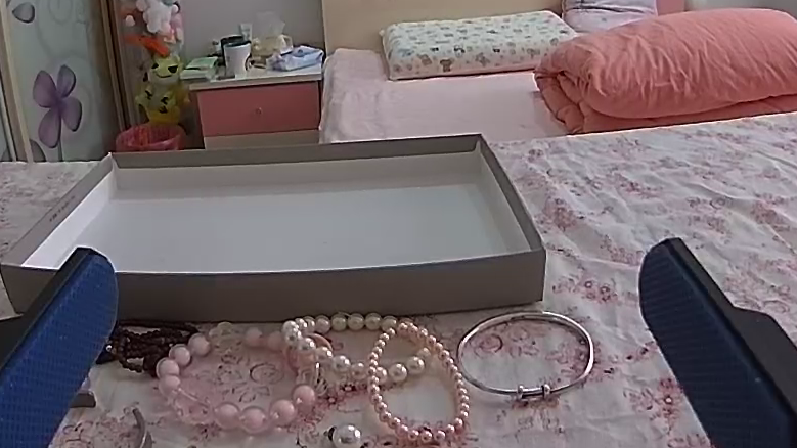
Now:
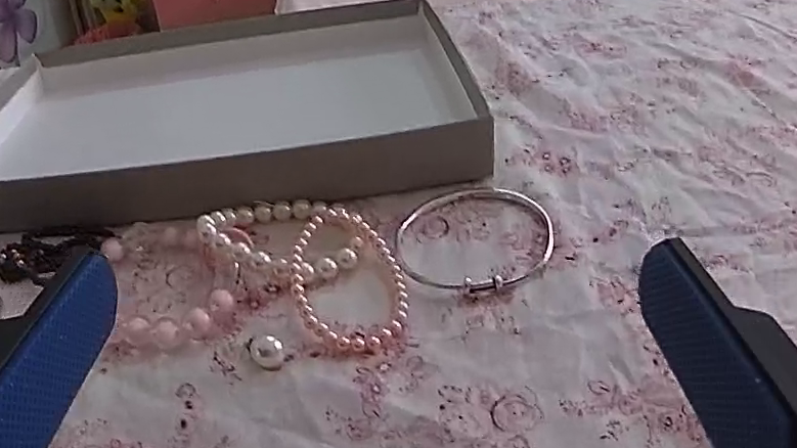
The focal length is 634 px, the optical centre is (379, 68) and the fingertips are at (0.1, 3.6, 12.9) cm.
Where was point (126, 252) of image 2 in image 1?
[211, 347]
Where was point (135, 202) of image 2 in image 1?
[214, 302]
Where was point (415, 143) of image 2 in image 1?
[475, 270]
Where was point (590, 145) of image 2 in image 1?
[627, 277]
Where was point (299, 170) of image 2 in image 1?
[370, 287]
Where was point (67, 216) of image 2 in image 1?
[149, 309]
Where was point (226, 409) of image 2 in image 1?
out of view
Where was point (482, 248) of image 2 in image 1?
[532, 362]
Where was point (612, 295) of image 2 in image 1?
[642, 403]
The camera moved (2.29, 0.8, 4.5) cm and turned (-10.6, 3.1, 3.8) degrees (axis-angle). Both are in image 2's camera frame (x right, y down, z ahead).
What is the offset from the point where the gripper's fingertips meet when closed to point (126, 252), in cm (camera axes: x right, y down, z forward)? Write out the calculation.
In image 1: (211, 347)
Lens distortion: too large to triangulate
Depth by eye: about 28.0 cm
Right of the camera: about -12.2 cm
Down from the camera: about 8.9 cm
From the fingertips = (right, down, depth) - fingertips = (-12.2, 8.9, 28.0) - (0.1, 3.6, 12.9) = (-12.3, 5.3, 15.1) cm
Between the fingers? no
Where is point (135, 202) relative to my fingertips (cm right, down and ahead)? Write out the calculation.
In image 1: (214, 302)
Lens distortion: too large to triangulate
Depth by eye: about 29.3 cm
Right of the camera: about -12.1 cm
Down from the camera: about 6.6 cm
From the fingertips = (right, down, depth) - fingertips = (-12.1, 6.6, 29.3) - (0.1, 3.6, 12.9) = (-12.2, 3.0, 16.4) cm
Between the fingers? no
